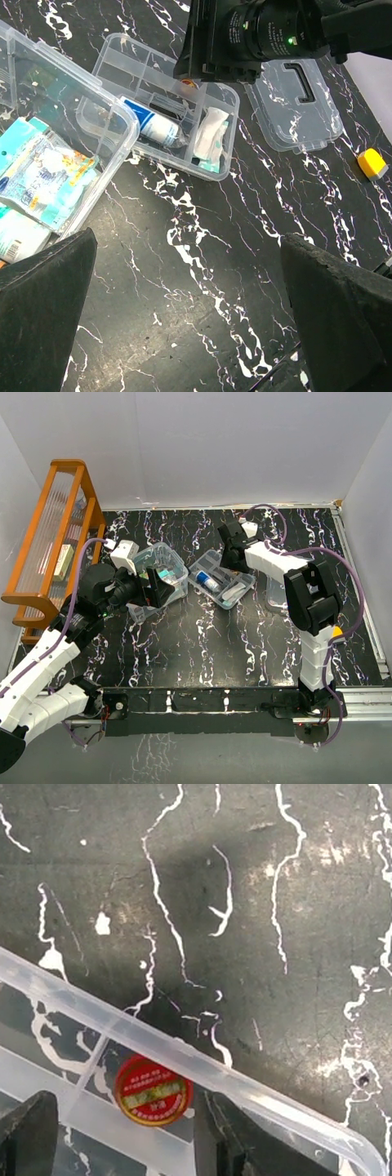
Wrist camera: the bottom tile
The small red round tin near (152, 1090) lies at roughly 7 inches from the camera.
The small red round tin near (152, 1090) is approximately 1 inch in width.
